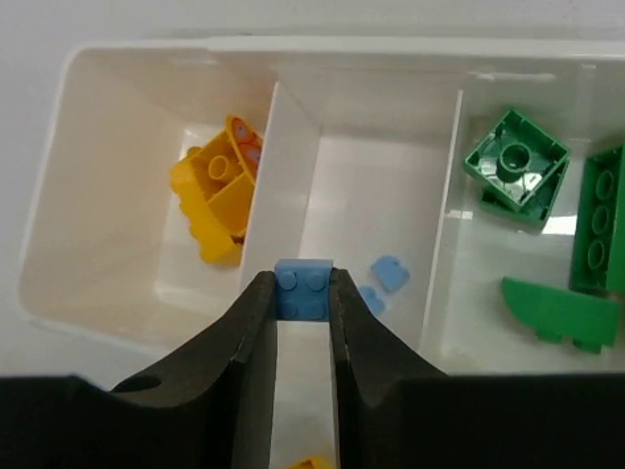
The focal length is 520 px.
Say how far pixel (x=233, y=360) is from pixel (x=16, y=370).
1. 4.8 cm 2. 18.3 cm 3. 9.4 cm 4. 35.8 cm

4.

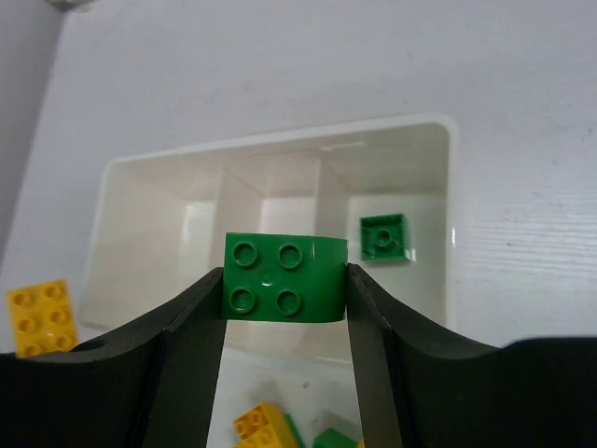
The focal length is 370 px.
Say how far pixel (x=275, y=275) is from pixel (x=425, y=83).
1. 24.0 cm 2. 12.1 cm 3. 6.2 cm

1.

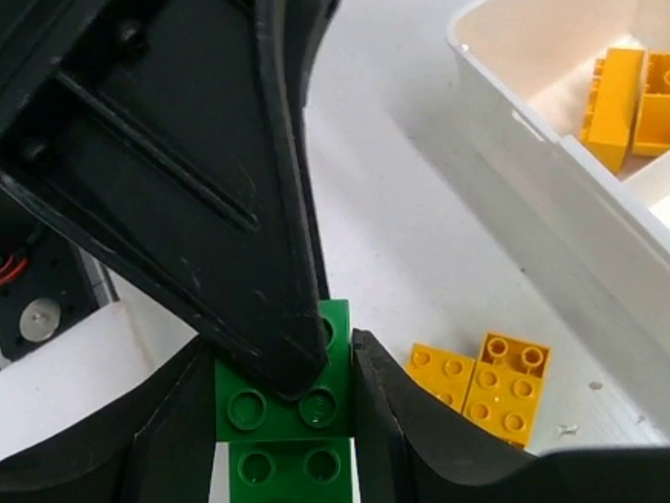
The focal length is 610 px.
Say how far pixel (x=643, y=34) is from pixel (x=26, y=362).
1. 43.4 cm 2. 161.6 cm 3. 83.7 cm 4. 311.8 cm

1.

